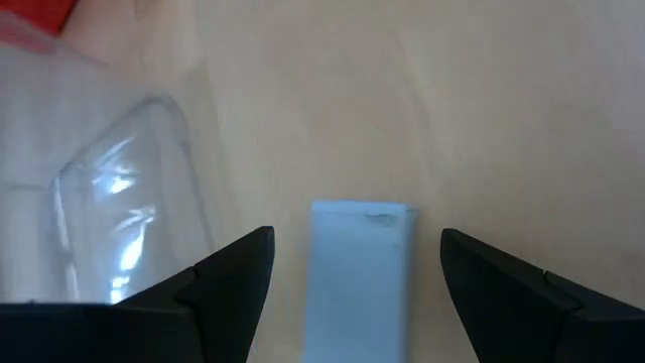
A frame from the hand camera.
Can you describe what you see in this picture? A pale-blue block lies on a light tan surface between two black gripper fingers, with a clear plastic container on the left and a bit of something red in the top left corner.
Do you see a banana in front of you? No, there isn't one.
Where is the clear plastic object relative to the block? The clear plastic object is to the left of the block, on the same surface.
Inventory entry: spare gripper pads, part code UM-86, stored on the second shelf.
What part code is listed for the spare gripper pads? The part code listed is UM-86.
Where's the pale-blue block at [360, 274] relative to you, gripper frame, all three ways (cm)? 0.1 centimetres to the right / 0.9 centimetres down / 0.6 centimetres back
